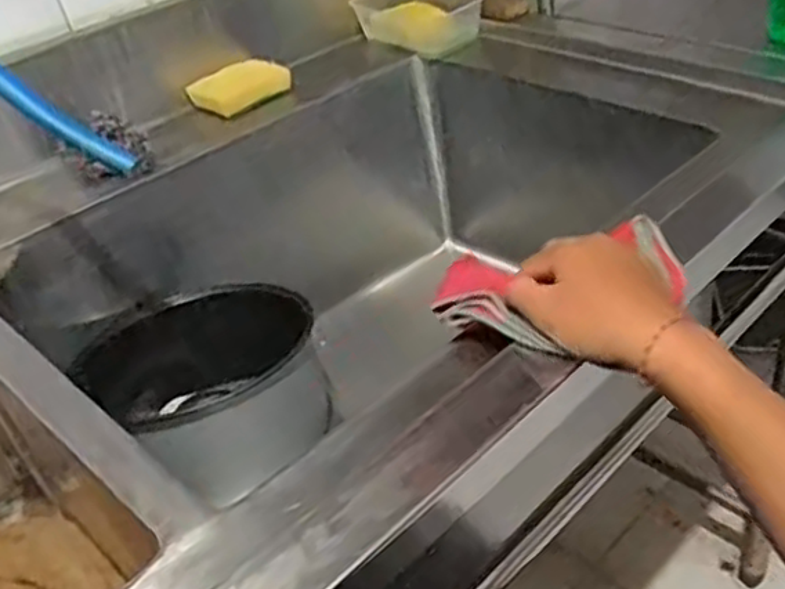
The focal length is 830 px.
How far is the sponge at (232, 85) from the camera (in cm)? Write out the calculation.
Endpoints: (194, 108), (284, 65)
Physical size ≈ 11.8 cm
Apparent size = √((284 - 194)² + (108 - 65)²) = 100 px
Depth = focal length · physical size / apparent size = 830 · 11.8 / 100 = 97.9 cm
